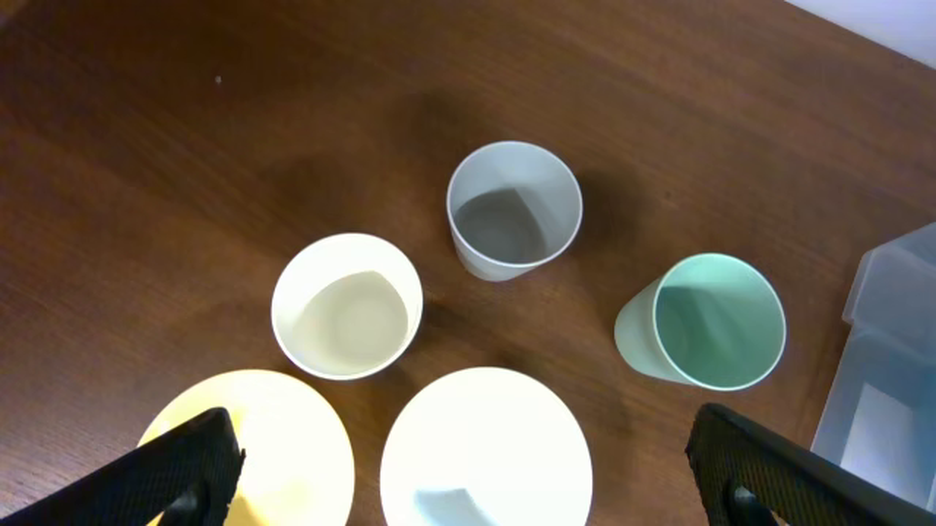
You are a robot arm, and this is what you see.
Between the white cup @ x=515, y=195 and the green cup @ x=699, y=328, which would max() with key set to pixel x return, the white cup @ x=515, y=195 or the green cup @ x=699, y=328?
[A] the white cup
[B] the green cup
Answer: B
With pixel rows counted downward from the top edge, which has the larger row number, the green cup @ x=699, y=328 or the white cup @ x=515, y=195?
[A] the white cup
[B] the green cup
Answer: B
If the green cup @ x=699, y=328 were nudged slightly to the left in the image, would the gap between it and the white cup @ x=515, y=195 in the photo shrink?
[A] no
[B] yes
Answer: B
